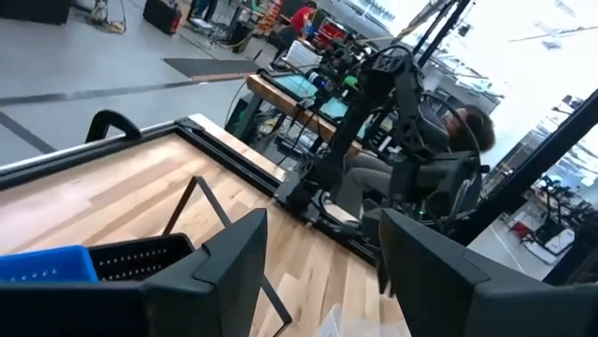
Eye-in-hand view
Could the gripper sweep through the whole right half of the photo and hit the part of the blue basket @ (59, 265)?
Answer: No
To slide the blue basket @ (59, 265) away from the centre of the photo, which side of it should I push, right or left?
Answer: Right
